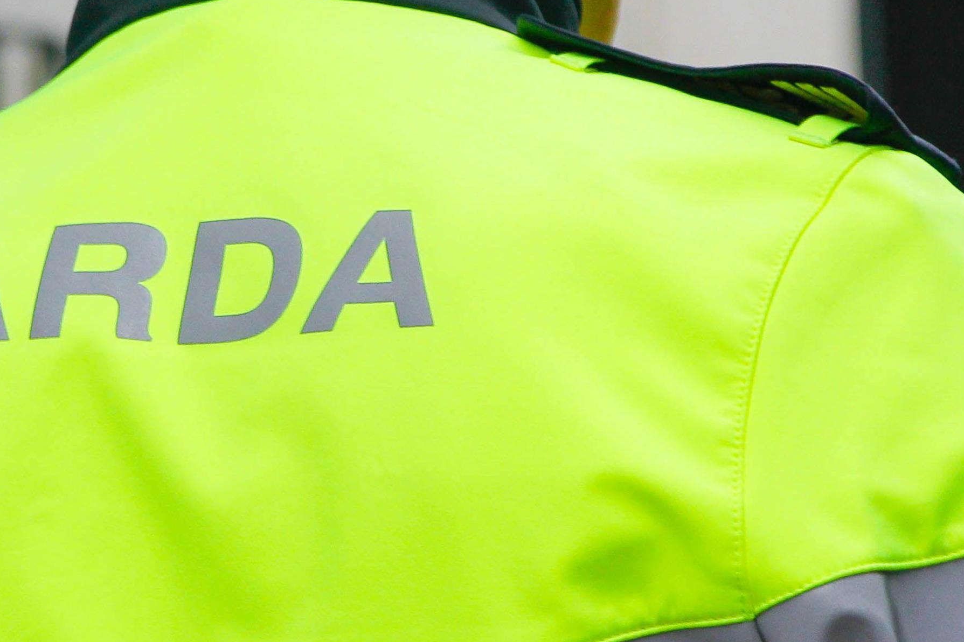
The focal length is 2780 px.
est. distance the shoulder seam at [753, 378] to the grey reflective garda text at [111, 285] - 9.1 in
